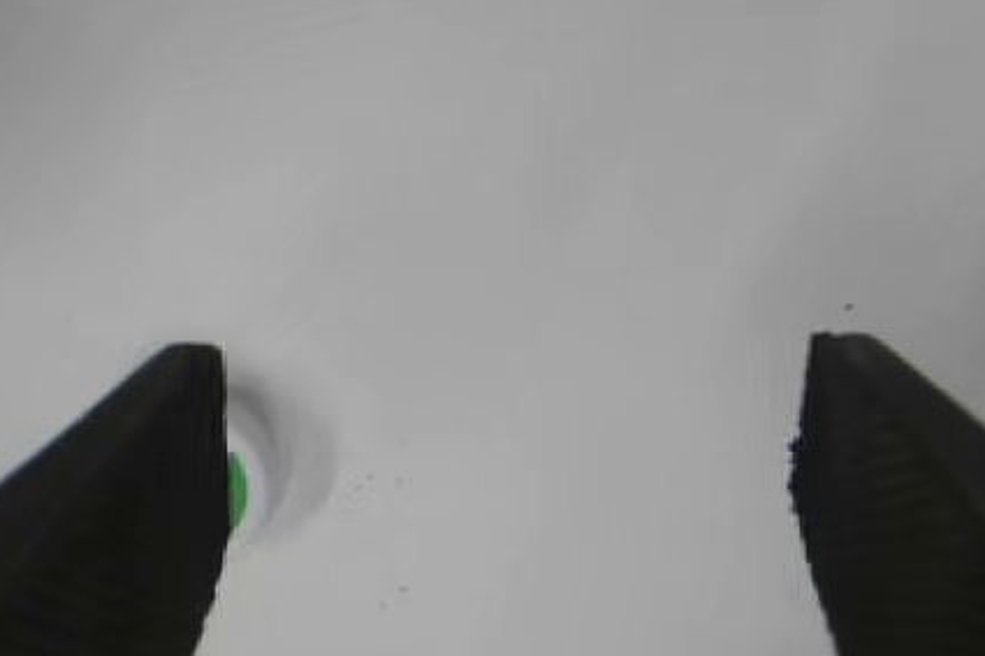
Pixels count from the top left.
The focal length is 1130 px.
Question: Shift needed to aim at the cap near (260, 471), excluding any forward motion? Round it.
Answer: 5 cm left; 6 cm down

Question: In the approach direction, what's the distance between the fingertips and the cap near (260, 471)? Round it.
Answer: roughly 7 cm

